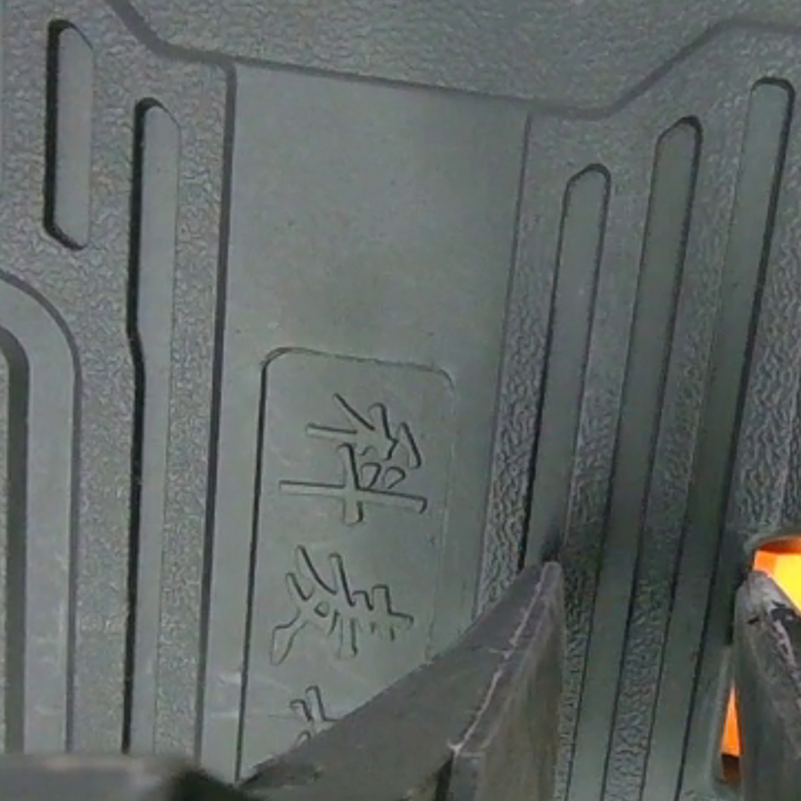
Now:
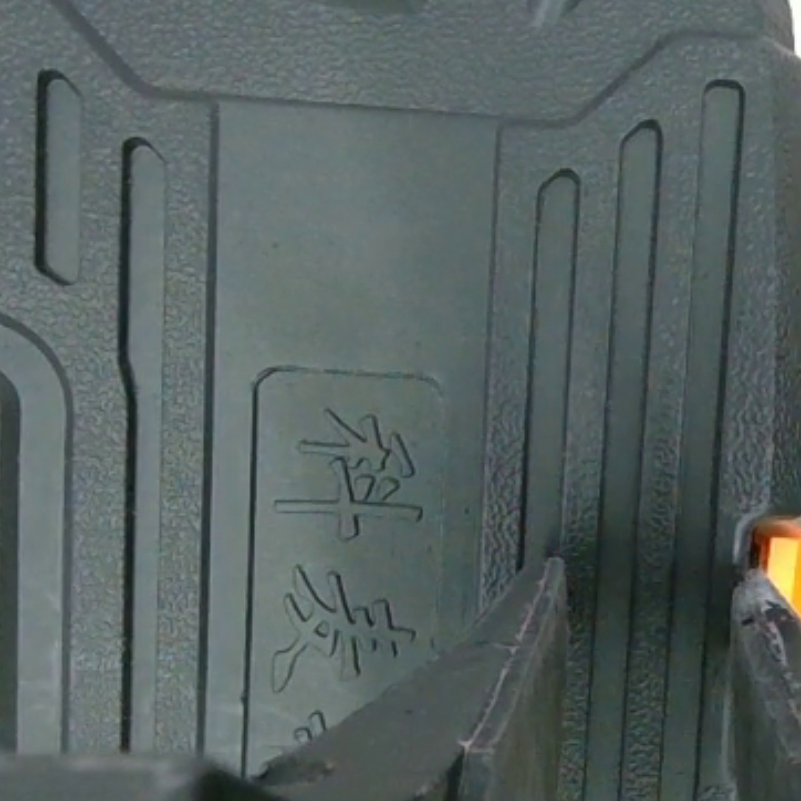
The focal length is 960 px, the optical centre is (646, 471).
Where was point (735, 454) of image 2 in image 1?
moved
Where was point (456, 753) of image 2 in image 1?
on the gripper
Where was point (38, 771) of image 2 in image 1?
on the gripper
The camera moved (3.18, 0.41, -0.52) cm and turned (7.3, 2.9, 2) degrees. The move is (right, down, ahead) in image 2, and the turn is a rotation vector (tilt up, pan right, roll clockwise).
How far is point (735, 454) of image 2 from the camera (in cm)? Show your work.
Match in image 1: it moved, so can't triangulate
Depth ≈ 14.4 cm
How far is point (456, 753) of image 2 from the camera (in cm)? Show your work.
Match in image 1: it moves with the camera, so can't triangulate
Depth ≈ 7.8 cm
